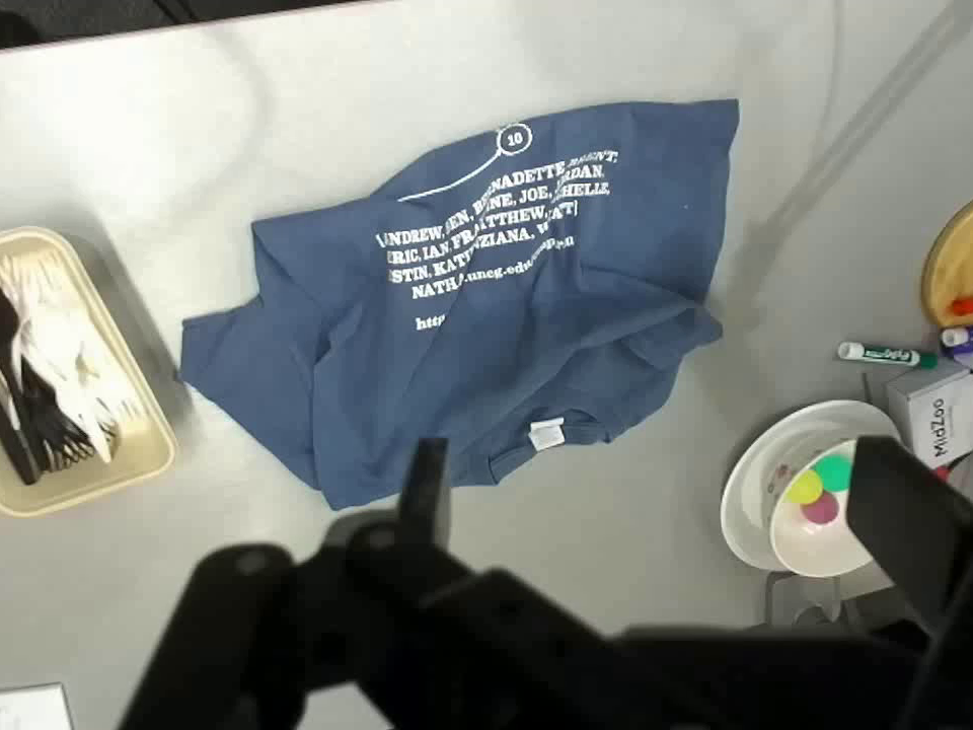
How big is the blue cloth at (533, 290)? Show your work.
Physical size ≈ 49.2 cm
Opposite edges: (221, 406), (724, 220)
Size in pixels = √((724 - 221)² + (406 - 220)²) = 536 px
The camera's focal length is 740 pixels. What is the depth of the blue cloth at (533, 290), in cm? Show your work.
Distance = focal length × physical size / size in pixels = 740 × 49.2 / 536 = 67.9 cm
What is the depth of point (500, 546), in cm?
81.6
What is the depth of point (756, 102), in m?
0.659
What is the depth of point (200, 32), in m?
0.547
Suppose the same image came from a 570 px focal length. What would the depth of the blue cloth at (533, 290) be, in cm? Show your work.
Distance = focal length × physical size / size in pixels = 570 × 49.2 / 536 = 52.3 cm
